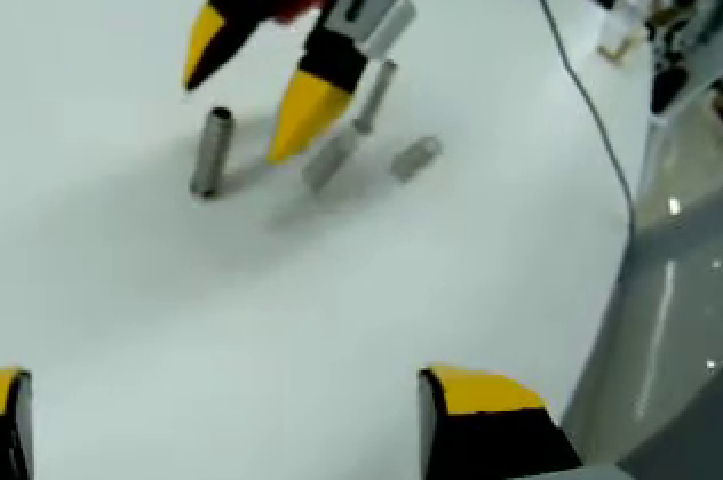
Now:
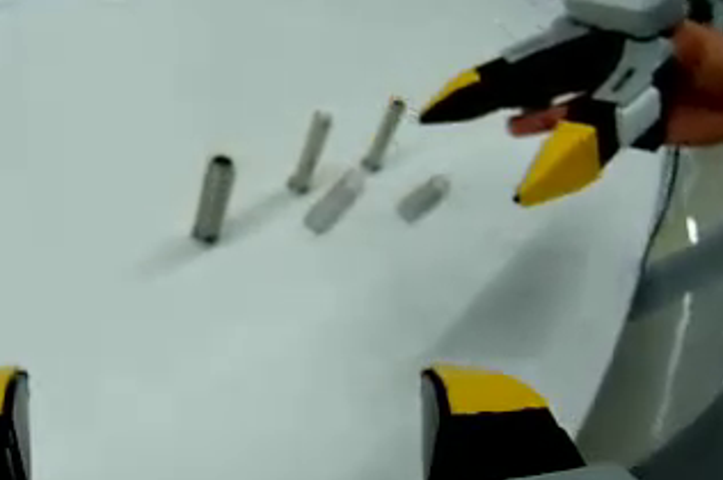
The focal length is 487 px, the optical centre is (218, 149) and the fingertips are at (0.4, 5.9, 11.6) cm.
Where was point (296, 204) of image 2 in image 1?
[291, 160]
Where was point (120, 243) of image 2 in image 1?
[116, 200]
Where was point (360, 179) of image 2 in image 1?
[352, 138]
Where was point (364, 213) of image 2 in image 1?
[357, 171]
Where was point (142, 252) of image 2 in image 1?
[135, 214]
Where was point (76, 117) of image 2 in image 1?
[69, 79]
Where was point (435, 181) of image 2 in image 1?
[427, 141]
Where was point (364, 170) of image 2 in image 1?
[357, 130]
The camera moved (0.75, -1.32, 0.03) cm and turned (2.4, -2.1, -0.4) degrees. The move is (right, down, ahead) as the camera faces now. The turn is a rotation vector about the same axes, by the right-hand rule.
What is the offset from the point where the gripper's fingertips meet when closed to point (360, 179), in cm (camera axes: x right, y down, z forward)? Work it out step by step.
Same point in image 1: (352, 138)
Lens distortion: small
Corrected for the turn = (352, 138) rotated by (-2.4, 2.1, 0.4) degrees = (371, 159)
Disparity in y = 159 - 179 = -20 px
Pixels from centre = 159 - 149 = 10 px
Depth = (focal length * move down - pixels from centre * move ahead) / disparity = (487 * (-1.32) - 10 * 0.03) / (-20) = (-642.84 - 0.3) / (-20) = -643.14 / (-20) = 32.2 cm
Right of the camera ~ 9.6 cm
Down from the camera ~ 2.1 cm
Offset = (right, down, depth) - fingertips = (9.6, 2.1, 32.2) - (0.4, 5.9, 11.6) = (9.2, -3.8, 20.6) cm
If I closed now, would that point be between the fingertips? no
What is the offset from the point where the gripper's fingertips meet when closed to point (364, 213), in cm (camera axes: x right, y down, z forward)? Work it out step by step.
Same point in image 1: (357, 171)
Lens distortion: too large to triangulate
Depth ~ 31.1 cm
Right of the camera ~ 9.7 cm
Down from the camera ~ 4.3 cm
Offset = (right, down, depth) - fingertips = (9.7, 4.3, 31.1) - (0.4, 5.9, 11.6) = (9.3, -1.6, 19.5) cm
If I closed now, would that point be between the fingertips? no
